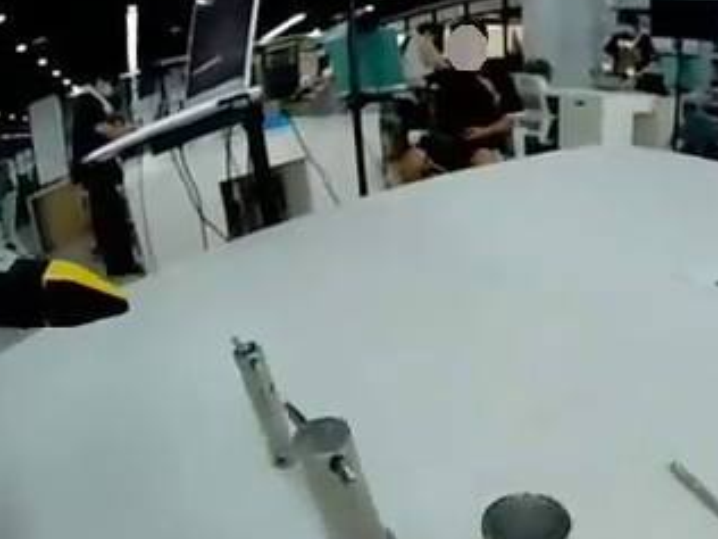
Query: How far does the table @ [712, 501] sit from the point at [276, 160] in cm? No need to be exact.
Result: 217
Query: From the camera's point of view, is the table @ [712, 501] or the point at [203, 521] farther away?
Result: point at [203, 521]
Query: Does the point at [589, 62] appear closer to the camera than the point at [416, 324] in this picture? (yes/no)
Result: no
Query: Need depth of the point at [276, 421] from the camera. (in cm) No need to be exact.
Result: 21
